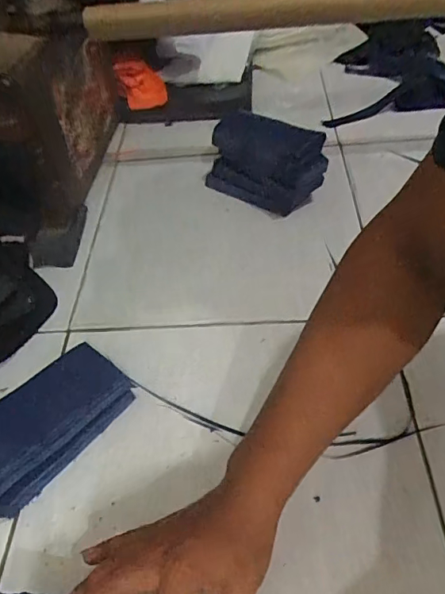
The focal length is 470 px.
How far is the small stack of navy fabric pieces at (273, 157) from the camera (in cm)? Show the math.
Edges: (212, 139), (326, 171)
True size ≈ 18.3 cm
Apparent size = √((326 − 212)² + (171 − 139)²) = 118 px
Depth = focal length × true size ÷ apparent size = 470 × 18.3 ÷ 118 = 72.9 cm
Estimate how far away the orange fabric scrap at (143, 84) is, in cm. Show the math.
Edges: (117, 84), (166, 84)
True size ≈ 9.7 cm
Apparent size = 166 − 117 = 49 px
Depth = focal length × true size ÷ apparent size = 470 × 9.7 ÷ 49 = 93.0 cm
